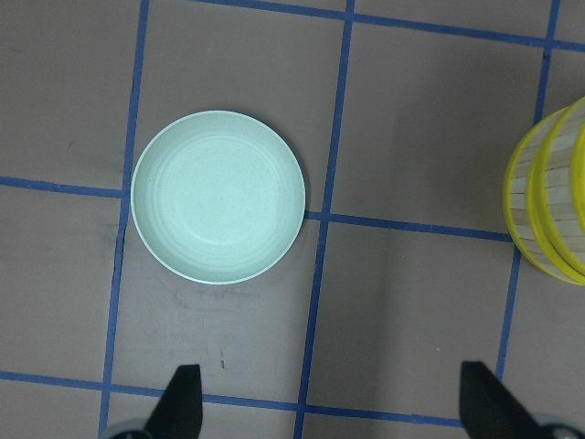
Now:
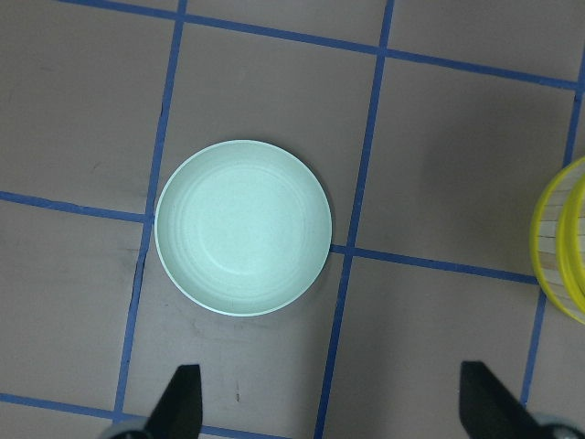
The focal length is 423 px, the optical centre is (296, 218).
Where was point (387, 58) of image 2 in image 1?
[354, 23]
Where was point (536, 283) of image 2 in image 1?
[510, 240]
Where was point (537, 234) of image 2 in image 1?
[509, 191]
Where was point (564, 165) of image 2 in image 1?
[535, 121]
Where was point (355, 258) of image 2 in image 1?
[330, 223]
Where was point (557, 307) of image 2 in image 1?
[531, 263]
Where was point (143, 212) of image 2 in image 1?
[119, 188]
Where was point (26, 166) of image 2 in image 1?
[2, 148]
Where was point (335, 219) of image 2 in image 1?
[310, 186]
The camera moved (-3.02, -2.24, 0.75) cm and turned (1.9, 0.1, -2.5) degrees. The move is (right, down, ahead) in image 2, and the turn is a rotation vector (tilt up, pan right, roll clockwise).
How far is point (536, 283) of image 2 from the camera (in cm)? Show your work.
Same point in image 1: (510, 240)
Lens distortion: small
With the camera's turn undone = (510, 240) rotated by (-1.9, -0.1, 2.5) degrees = (508, 263)
Parallax in x = 508 − 536 = -28 px
Pixels from centre = 508 − 296 = 212 px
Depth = (focal length × move right − pixels from centre × move ahead) ÷ parallax = (423 × (-3.02) − 212 × 0.75) ÷ (-28) = (-1277.46 − 159) ÷ (-28) = -1436.46 ÷ (-28) = 51.3 cm
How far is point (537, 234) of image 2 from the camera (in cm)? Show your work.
Same point in image 1: (509, 191)
Lens distortion: small
With the camera's turn undone = (509, 191) rotated by (-1.9, -0.1, 2.5) degrees = (508, 214)
Parallax in x = 508 − 537 = -29 px
Pixels from centre = 508 − 296 = 212 px
Depth = (focal length × move right − pixels from centre × move ahead) ÷ parallax = (423 × (-3.02) − 212 × 0.75) ÷ (-29) = (-1277.46 − 159) ÷ (-29) = -1436.46 ÷ (-29) = 49.5 cm
